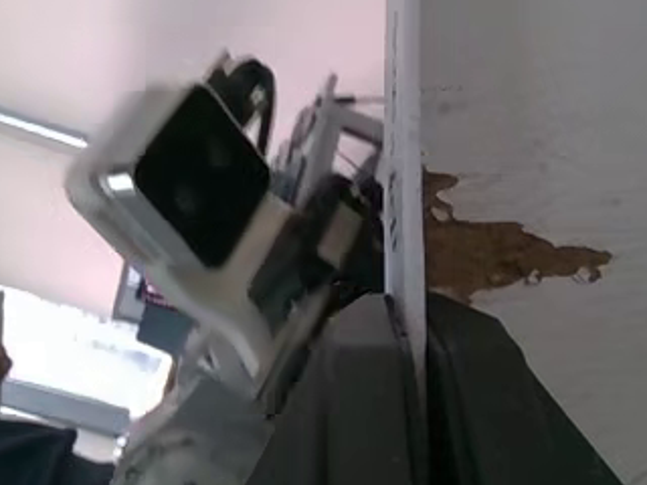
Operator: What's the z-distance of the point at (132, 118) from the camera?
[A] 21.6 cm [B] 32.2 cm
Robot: [A]
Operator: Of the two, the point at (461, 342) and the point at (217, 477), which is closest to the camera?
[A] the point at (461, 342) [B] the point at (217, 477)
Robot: [A]
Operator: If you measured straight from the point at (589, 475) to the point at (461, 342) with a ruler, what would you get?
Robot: 1.8 cm
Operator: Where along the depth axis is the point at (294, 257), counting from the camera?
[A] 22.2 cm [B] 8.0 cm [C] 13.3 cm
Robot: [A]
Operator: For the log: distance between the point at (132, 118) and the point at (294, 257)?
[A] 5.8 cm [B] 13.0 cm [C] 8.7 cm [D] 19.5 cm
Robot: [A]
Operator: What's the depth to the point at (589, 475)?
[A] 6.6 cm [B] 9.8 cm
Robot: [A]
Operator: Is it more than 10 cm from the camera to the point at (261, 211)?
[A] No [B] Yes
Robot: [B]
